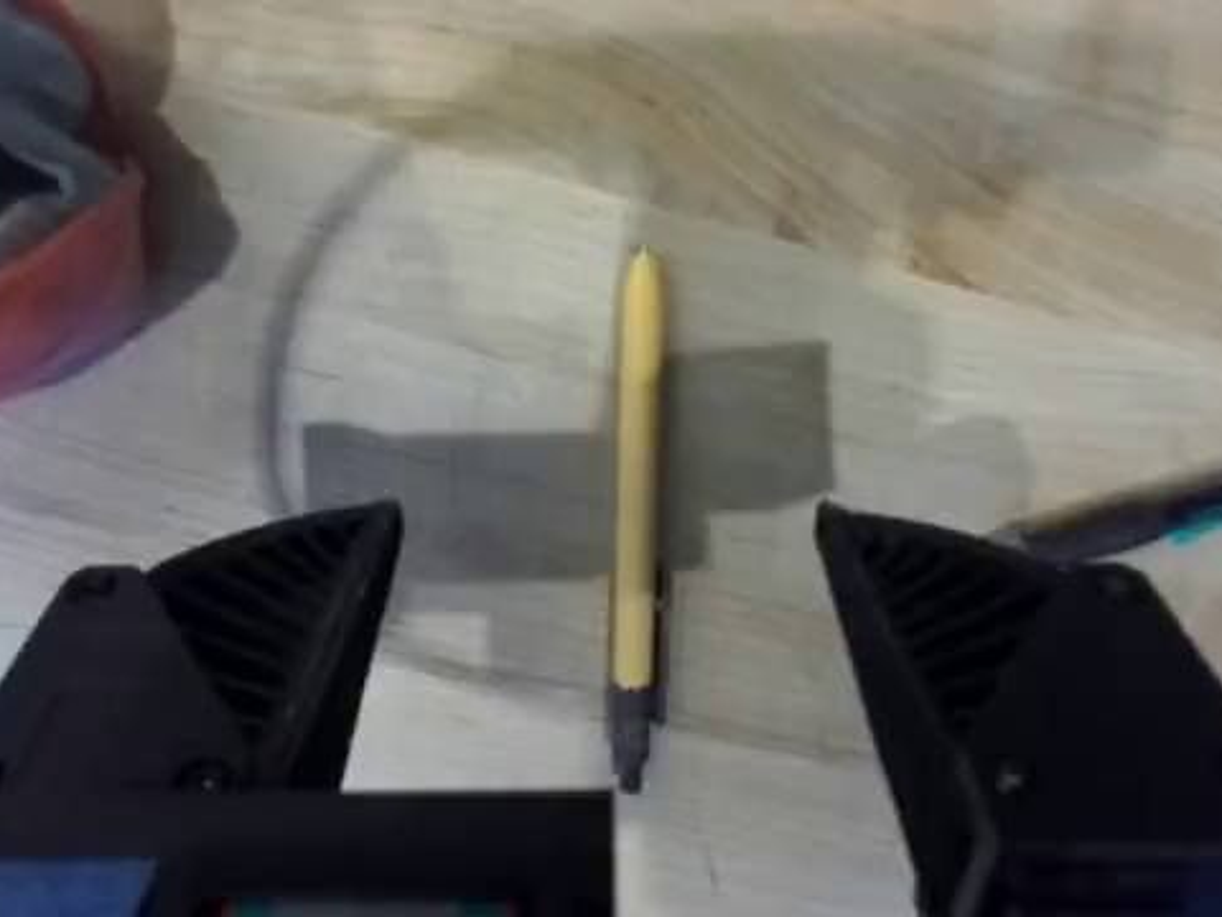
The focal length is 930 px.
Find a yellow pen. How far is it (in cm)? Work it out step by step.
Location: (635, 485)
Edge pixels: (632, 790), (640, 251)
Size in pixels = sqrt((640 - 632)**2 + (790 - 251)**2) = 539 px
True size ~ 14.7 cm
Depth = focal length * true size / size in pixels = 930 * 14.7 / 539 = 25.4 cm
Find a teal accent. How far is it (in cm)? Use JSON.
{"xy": [1197, 533], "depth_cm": 24.2}
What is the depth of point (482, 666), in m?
0.256
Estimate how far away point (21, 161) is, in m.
0.181
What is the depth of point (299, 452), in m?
0.239
